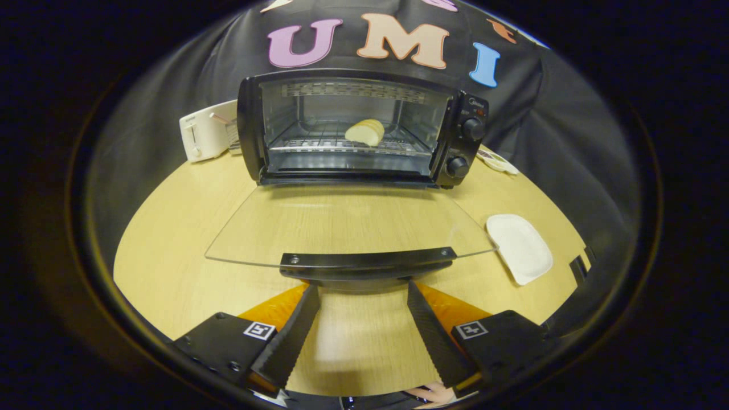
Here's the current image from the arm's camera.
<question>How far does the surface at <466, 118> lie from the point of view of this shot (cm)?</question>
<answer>21.2</answer>
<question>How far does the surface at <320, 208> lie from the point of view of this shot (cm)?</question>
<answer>25.2</answer>
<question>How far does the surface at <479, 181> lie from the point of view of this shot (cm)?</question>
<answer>38.8</answer>
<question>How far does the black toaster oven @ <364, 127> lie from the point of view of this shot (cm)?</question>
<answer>23.8</answer>
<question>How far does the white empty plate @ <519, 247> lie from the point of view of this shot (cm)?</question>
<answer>22.4</answer>
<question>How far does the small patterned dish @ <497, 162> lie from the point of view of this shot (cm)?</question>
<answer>49.7</answer>
